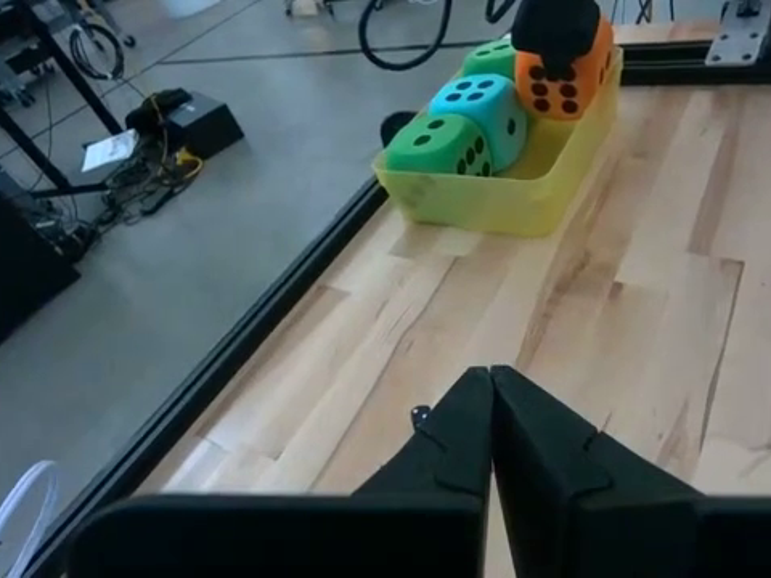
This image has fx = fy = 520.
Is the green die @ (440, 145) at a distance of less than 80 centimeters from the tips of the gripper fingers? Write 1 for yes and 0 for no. 1
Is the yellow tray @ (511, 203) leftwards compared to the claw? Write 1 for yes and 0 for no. 0
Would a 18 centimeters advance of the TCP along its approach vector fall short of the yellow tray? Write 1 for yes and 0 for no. 1
